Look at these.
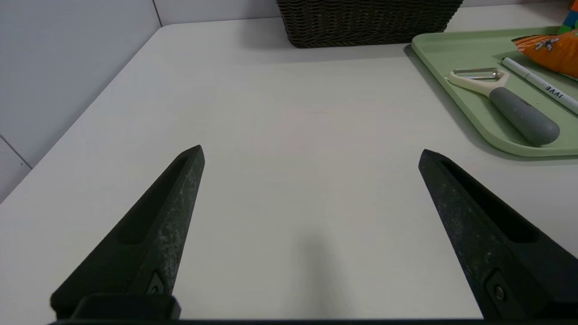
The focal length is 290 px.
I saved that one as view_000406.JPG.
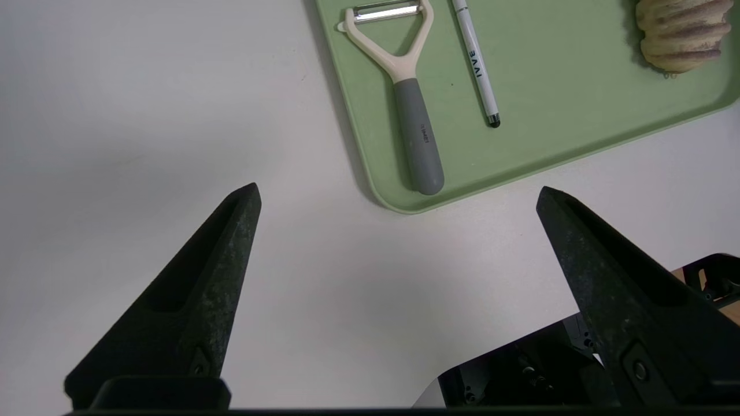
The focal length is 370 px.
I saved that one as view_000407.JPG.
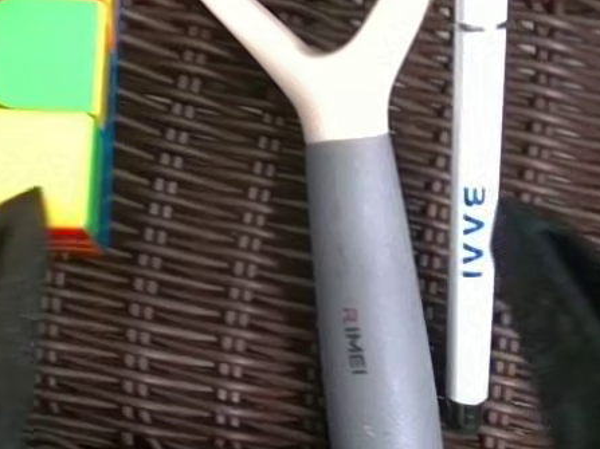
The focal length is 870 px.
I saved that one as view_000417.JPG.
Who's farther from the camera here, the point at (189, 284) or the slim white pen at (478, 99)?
The point at (189, 284)

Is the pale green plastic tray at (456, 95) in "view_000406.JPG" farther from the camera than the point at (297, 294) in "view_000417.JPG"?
Yes

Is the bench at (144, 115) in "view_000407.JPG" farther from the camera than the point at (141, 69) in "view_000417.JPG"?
Yes

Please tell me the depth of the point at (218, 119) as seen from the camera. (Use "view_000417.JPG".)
20.3 centimetres

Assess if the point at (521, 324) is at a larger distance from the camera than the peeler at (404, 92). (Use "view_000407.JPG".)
Yes

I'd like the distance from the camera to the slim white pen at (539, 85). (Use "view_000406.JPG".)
31.8 centimetres

